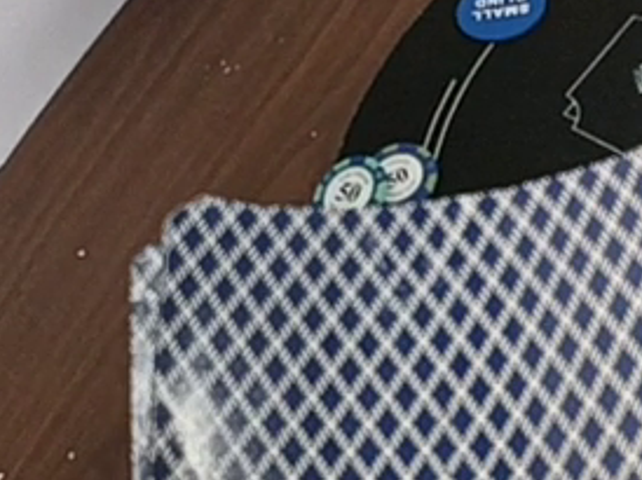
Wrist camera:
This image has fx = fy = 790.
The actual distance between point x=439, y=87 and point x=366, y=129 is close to 4.3 centimeters.
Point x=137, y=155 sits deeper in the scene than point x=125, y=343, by 6.9 centimeters.
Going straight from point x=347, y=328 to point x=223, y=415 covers 1.6 centimeters.
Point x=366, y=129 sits 39.5 centimeters from the camera.
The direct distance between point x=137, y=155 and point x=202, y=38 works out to 9.2 centimeters.
